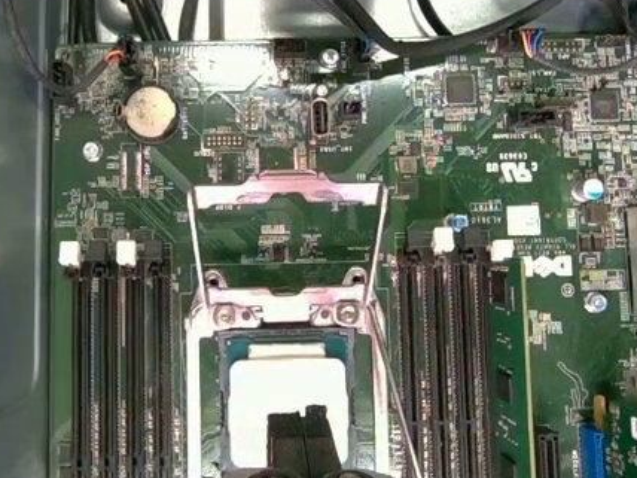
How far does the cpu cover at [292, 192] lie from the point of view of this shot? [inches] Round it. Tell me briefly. Approximately 9 inches.
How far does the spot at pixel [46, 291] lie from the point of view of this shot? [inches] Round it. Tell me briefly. Approximately 9 inches.
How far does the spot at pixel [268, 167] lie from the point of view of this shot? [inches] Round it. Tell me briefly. Approximately 9 inches.
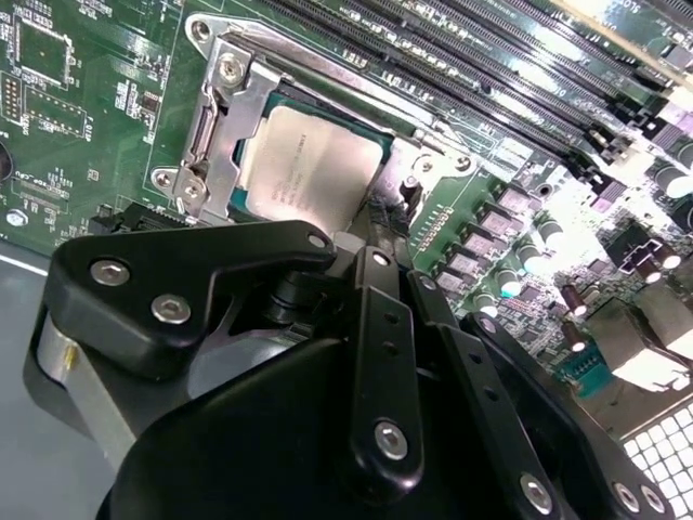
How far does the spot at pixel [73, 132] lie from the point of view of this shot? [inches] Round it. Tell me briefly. Approximately 6 inches.
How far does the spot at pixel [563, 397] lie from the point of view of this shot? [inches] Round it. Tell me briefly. Approximately 4 inches.
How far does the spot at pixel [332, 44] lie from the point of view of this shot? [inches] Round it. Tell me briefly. Approximately 5 inches.
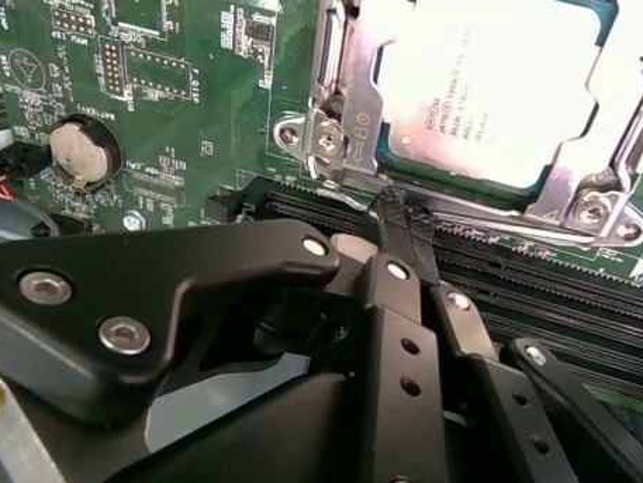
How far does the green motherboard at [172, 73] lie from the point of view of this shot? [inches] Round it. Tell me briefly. Approximately 6 inches.
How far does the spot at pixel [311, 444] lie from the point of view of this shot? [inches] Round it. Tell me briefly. Approximately 3 inches.
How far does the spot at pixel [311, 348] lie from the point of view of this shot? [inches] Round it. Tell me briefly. Approximately 4 inches.
